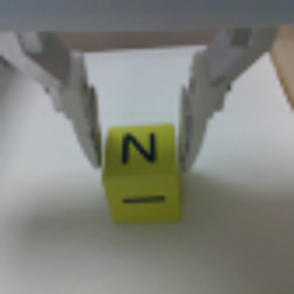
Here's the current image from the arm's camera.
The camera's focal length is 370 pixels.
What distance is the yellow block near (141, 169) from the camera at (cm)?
It's roughly 16.2 centimetres from the lens.
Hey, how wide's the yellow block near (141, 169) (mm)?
Probably around 32 millimetres.
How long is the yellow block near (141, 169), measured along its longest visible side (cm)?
I make the yellow block near (141, 169) about 4.7 centimetres.
